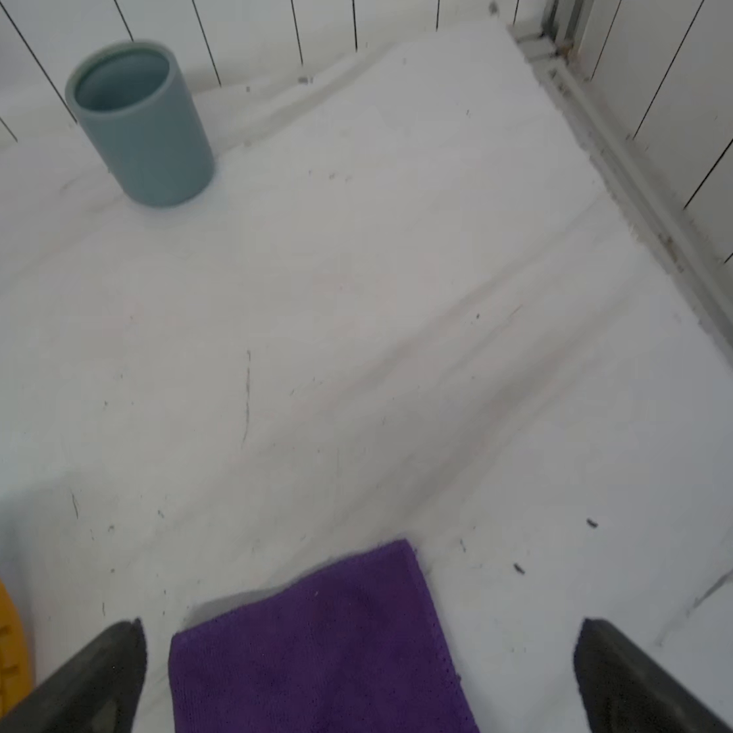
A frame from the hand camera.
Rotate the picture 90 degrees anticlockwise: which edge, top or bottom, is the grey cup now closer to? Bottom
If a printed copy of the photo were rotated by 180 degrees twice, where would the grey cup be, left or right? Left
